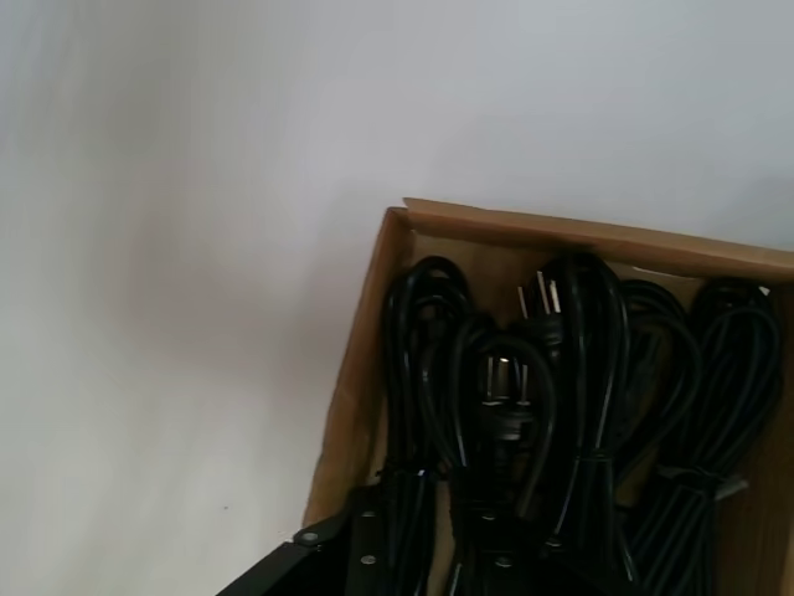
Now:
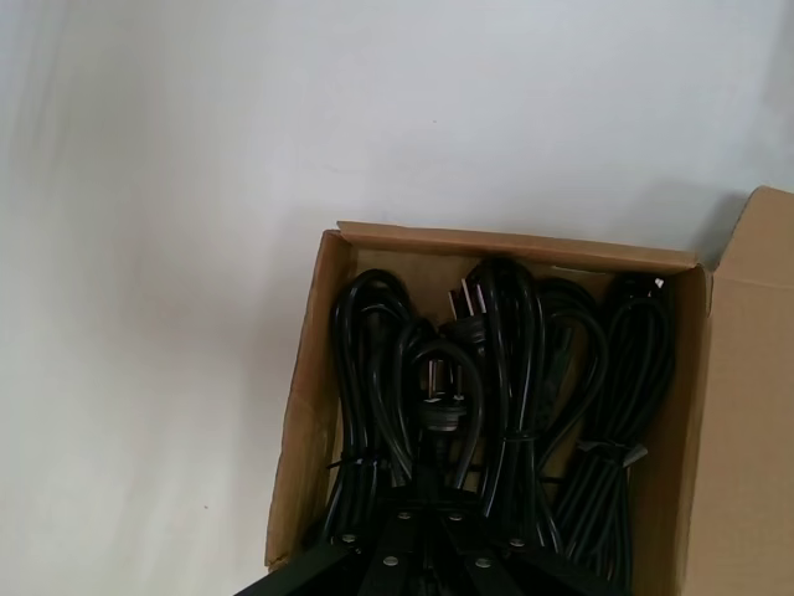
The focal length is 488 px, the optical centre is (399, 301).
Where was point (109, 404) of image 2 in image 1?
[130, 386]
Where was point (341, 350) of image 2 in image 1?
[394, 344]
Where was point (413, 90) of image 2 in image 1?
[488, 64]
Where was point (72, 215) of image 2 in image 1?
[108, 179]
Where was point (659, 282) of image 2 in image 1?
[764, 290]
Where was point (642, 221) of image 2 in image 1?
[738, 223]
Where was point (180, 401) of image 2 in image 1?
[207, 389]
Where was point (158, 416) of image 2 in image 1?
[181, 403]
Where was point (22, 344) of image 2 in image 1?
[44, 315]
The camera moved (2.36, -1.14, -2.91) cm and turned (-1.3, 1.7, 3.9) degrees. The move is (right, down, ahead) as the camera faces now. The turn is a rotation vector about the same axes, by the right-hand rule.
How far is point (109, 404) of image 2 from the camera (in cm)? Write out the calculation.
Match in image 1: (130, 386)
Lens distortion: small
Without the rotation = (130, 386) rotated by (1.3, -1.7, -3.9) degrees = (118, 395)
Parallax in x = 118 − 109 = 9 px, too small to triangulate
Estimated depth ≈ 31.3 cm
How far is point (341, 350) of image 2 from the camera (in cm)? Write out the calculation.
Match in image 1: (394, 344)
Lens distortion: small
Without the rotation = (394, 344) rotated by (1.3, -1.7, -3.9) degrees = (382, 334)
Parallax in x = 382 − 341 = 41 px
Pixels from centre = 382 − 399 = -17 px
Depth = (focal length × move right − pixels from centre × move ahead) ÷ parallax = (488 × 2.36 − (-17) × (-2.91)) ÷ 41 = (1151.68 − 49.47) ÷ 41 = 1102.21 ÷ 41 = 26.9 cm
